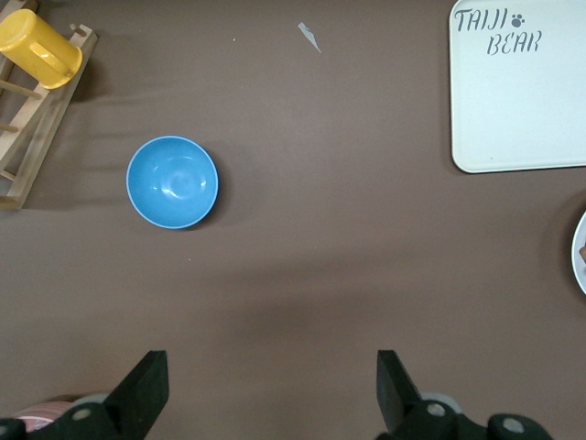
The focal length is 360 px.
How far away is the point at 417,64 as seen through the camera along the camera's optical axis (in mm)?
542

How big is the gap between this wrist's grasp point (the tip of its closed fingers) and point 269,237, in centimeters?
40.8

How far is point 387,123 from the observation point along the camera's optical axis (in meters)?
0.551

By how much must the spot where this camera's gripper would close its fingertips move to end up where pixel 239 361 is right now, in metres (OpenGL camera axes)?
(-0.084, -0.167, -0.425)

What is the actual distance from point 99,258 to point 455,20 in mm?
674

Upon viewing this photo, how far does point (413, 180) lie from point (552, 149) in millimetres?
223

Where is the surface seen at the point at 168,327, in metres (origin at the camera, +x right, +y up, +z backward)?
(-0.212, -0.172, -0.586)

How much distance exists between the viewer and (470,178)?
21.98 inches

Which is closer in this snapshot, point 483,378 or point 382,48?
point 382,48

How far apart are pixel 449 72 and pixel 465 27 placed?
72 millimetres

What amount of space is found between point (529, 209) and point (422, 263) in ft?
0.625

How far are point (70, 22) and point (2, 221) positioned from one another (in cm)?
33.3

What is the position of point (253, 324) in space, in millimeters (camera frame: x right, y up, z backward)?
(-70, -164, -583)

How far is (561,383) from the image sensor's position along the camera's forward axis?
0.590 metres

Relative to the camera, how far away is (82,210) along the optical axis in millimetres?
568

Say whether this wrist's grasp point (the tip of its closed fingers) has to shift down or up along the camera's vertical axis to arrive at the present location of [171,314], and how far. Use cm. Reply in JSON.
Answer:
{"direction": "down", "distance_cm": 8.7}

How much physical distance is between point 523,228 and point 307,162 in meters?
0.363

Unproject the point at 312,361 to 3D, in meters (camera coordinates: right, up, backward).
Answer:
(0.028, -0.228, -0.588)

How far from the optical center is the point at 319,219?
566 mm

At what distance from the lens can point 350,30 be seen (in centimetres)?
53.8

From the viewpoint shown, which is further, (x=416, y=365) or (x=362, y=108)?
(x=416, y=365)

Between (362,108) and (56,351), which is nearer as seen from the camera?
(362,108)

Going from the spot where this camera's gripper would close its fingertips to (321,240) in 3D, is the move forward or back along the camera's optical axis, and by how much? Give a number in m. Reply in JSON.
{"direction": "forward", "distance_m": 0.405}

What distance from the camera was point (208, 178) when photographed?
0.543 m

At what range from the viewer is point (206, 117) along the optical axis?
0.552m
